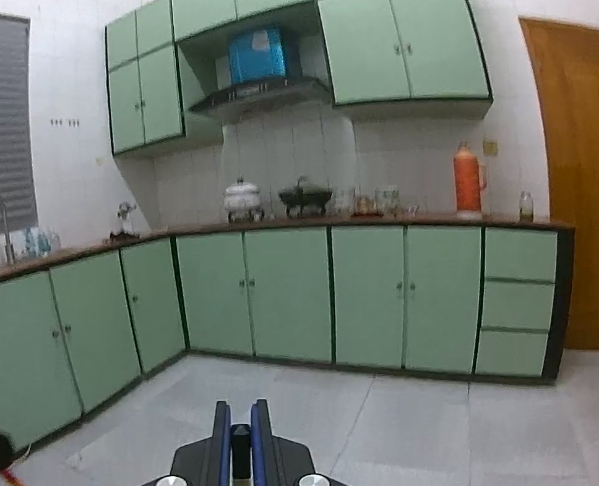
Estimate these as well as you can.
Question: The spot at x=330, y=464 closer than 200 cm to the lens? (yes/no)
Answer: yes

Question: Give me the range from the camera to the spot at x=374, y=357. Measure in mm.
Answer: 1847 mm

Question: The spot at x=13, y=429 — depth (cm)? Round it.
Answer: 106 cm

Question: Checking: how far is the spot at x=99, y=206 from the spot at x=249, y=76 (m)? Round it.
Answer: 1.28 m

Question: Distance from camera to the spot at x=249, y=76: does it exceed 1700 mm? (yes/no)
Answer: yes

